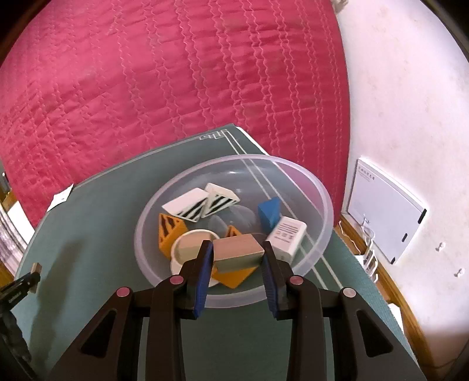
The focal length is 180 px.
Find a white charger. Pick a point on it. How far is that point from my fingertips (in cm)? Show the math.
Where the fingertips would meet: at (236, 248), depth: about 12.9 cm
White charger: at (289, 236), depth: about 16.3 cm
Ahead = object depth - fingertip depth = 16.3 - 12.9 = 3.4 cm
Right of the fingertips: about 5.0 cm
Down from the fingertips: about -0.1 cm
Distance = sqrt(ahead^2 + right^2 + down^2) = sqrt(3.4^2 + 5.0^2 + (-0.1)^2) = 6.0 cm
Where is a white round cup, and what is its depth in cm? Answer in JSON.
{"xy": [187, 249], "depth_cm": 15.7}
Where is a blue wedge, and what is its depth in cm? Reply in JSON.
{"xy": [270, 215], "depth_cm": 17.9}
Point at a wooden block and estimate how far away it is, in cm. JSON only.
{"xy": [236, 251], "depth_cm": 10.8}
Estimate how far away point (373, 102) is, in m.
0.462
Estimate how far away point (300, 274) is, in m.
0.120
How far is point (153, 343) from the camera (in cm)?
4.0
